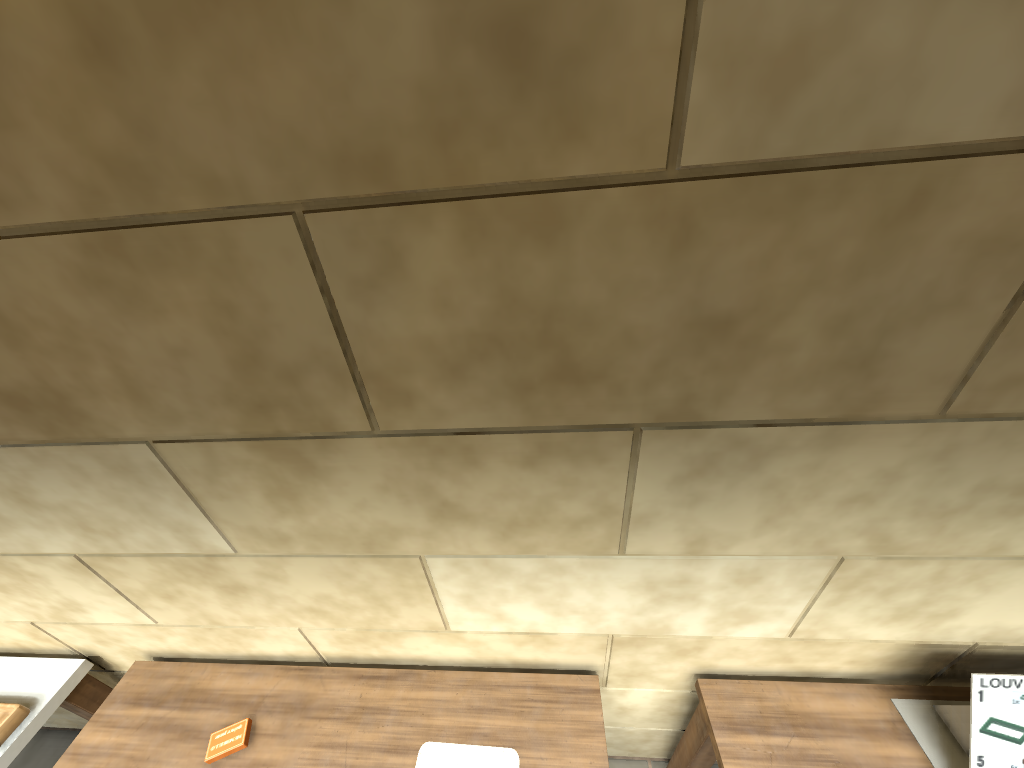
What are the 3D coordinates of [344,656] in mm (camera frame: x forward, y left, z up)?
(1050, 474, -772)

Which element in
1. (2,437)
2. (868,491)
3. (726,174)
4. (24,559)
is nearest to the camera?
(726,174)

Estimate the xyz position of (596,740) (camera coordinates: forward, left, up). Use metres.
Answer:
(0.871, -0.198, -0.837)

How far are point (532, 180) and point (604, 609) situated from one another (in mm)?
867

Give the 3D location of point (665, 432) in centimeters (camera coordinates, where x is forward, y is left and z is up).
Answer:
(54.9, -22.7, -7.2)

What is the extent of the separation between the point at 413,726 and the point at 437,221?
116.0cm

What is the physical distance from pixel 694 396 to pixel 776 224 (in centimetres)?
22.3

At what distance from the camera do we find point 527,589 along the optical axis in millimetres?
806

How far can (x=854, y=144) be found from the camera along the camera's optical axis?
0.350 metres

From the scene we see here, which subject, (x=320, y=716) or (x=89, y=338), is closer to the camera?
(x=89, y=338)

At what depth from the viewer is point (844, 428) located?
20.78 inches

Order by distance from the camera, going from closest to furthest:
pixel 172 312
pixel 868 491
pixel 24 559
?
pixel 172 312, pixel 868 491, pixel 24 559

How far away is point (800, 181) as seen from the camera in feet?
1.208

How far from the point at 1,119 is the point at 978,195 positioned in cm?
98.3

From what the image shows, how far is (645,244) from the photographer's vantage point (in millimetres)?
408

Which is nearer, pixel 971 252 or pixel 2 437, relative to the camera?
pixel 971 252

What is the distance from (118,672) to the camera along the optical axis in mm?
1218

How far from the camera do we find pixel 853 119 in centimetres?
34.0

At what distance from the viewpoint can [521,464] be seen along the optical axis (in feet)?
1.973

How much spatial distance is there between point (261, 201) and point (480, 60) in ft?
0.892

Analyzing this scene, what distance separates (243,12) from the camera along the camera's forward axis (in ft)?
1.059

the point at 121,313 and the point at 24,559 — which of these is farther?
the point at 24,559

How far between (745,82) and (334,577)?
1044 millimetres
